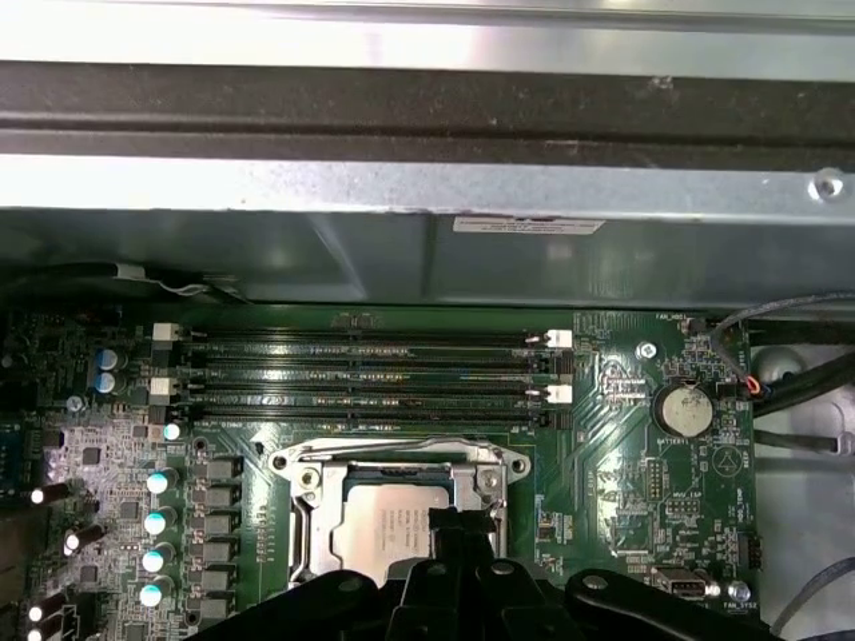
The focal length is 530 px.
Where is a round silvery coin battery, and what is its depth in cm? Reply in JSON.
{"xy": [683, 407], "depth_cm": 20.7}
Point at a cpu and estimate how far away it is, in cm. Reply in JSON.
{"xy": [380, 522], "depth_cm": 19.9}
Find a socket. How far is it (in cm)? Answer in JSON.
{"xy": [306, 460], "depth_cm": 20.6}
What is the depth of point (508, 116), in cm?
6.6
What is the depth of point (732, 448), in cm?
21.2
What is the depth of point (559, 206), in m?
0.066
